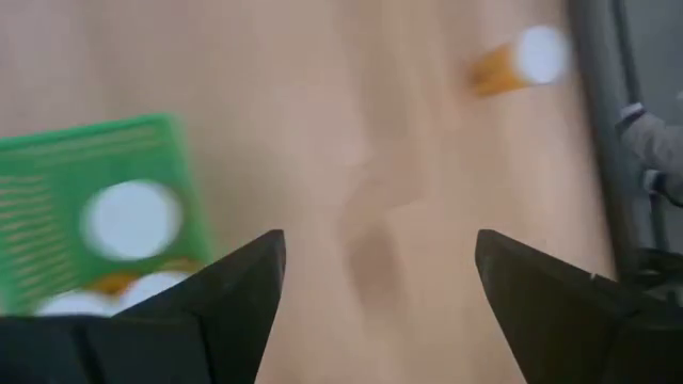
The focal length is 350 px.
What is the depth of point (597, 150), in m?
0.365
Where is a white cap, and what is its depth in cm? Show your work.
Pixel: (541, 49)
Opposite edges: (542, 26), (542, 83)
Size in the image = 83 − 26 = 57 px
True size ≈ 4.4 cm
Distance = focal length × true size ÷ size in the image = 350 × 4.4 ÷ 57 = 27.0 cm
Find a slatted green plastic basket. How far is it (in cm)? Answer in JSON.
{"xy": [62, 164], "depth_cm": 24.1}
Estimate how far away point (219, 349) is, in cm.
7.3
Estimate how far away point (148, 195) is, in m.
0.199
